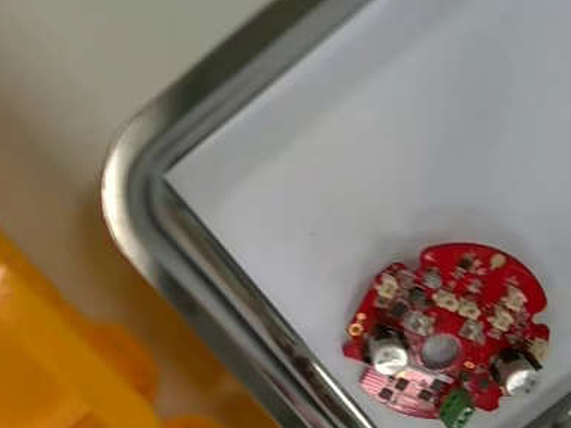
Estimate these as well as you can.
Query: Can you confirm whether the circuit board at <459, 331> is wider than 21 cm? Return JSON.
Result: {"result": false}
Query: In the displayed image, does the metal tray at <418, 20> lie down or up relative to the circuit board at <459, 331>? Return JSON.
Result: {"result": "up"}
